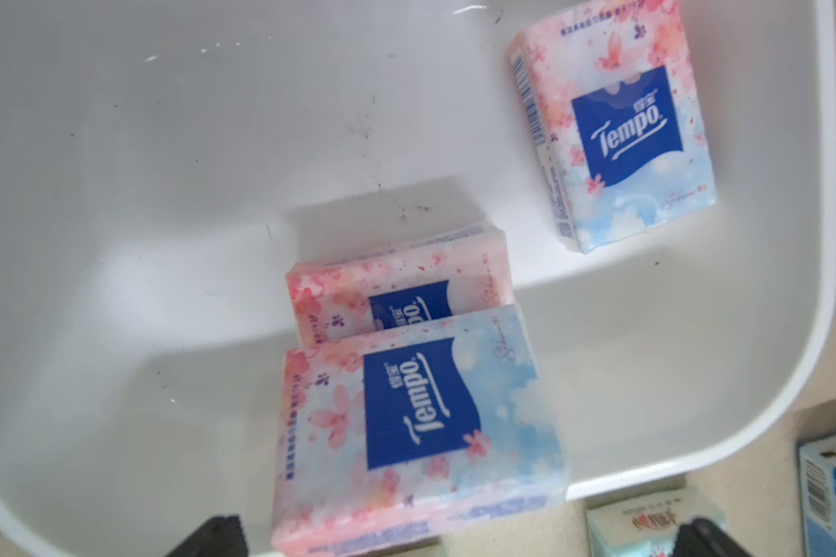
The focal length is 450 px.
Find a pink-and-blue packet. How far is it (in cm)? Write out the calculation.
Pixel: (418, 442)
Opposite edges: (277, 464), (546, 399)
Size in the image = sqrt((546 - 277)^2 + (464 - 399)^2) = 277 px
Actual size: about 7.1 cm
Depth = focal length * actual size / size in the image = 450 * 7.1 / 277 = 11.5 cm
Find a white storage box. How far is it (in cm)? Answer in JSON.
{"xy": [162, 95], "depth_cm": 15.5}
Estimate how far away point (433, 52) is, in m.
0.163
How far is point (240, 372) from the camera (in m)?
0.174
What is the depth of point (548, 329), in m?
0.185
